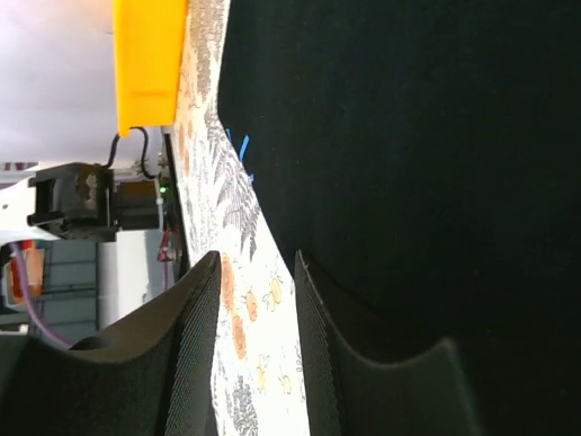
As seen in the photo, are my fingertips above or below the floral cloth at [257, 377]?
above
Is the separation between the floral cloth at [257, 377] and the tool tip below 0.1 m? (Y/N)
N
